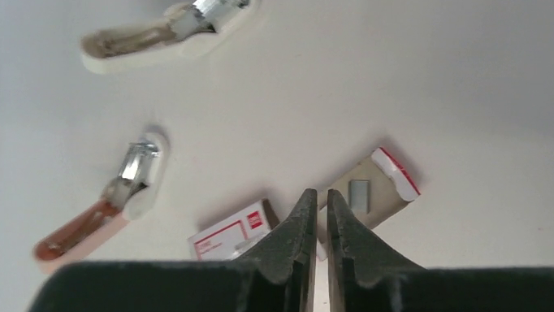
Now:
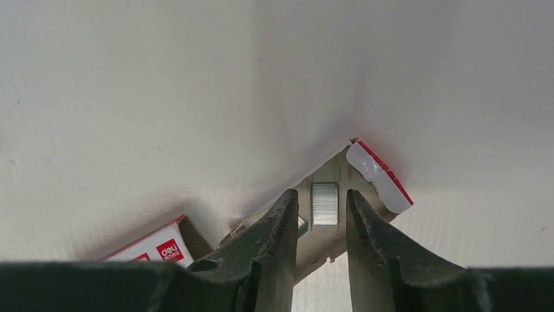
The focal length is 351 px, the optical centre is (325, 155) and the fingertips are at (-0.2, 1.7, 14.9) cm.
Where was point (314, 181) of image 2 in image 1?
[353, 177]
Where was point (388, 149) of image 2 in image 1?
[407, 153]
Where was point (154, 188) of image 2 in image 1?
[251, 177]
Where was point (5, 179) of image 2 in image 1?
[170, 170]
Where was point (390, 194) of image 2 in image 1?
[404, 187]
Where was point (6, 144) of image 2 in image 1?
[175, 148]
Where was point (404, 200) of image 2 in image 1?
[414, 192]
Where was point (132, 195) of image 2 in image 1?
[237, 182]
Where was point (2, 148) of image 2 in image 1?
[172, 150]
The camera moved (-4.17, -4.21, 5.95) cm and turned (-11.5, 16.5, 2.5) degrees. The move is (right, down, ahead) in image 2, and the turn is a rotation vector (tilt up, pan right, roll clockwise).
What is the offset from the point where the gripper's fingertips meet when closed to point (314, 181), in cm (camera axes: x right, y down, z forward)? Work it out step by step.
Match in image 1: (353, 177)
Lens distortion: small
Corrected for the turn = (353, 177) rotated by (11.5, -16.5, -2.5) degrees = (250, 106)
Shift in y = 106 − 181 = -75 px
Pixels from centre = 106 − 155 = -49 px
Depth = (focal length × move down − pixels from centre × move ahead) ÷ shift = (351 × (-4.21) − (-49) × 5.95) ÷ (-75) = (-1477.71 − (-291.55)) ÷ (-75) = -1186.16 ÷ (-75) = 15.8 cm
Right of the camera = (x − centre x) × depth ÷ focal length = (314 − 325) × 15.8 ÷ 351 = -0.5 cm
Down from the camera = (y − centre y) × depth ÷ focal length = (181 − 155) × 15.8 ÷ 351 = 1.2 cm
Offset = (right, down, depth) − fingertips = (-0.5, 1.2, 15.8) − (-0.2, 1.7, 14.9) = (-0.3, -0.5, 0.9) cm
Between the fingers? maybe
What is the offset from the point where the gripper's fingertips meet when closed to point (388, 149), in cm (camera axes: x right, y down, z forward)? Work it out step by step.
Match in image 1: (407, 153)
Lens distortion: small
Corrected for the turn = (407, 153) rotated by (11.5, -16.5, -2.5) degrees = (303, 81)
Shift in x = 303 − 388 = -85 px
Pixels from centre = 303 − 325 = -22 px
Depth = (focal length × move right − pixels from centre × move ahead) ÷ shift = (351 × (-4.17) − (-22) × 5.95) ÷ (-85) = (-1463.67 − (-130.9)) ÷ (-85) = -1332.77 ÷ (-85) = 15.7 cm
Right of the camera = (x − centre x) × depth ÷ focal length = (388 − 325) × 15.7 ÷ 351 = 2.8 cm
Down from the camera = (y − centre y) × depth ÷ focal length = (149 − 155) × 15.7 ÷ 351 = -0.3 cm
Offset = (right, down, depth) − fingertips = (2.8, -0.3, 15.7) − (-0.2, 1.7, 14.9) = (3.0, -2.0, 0.8) cm
Between the fingers? no
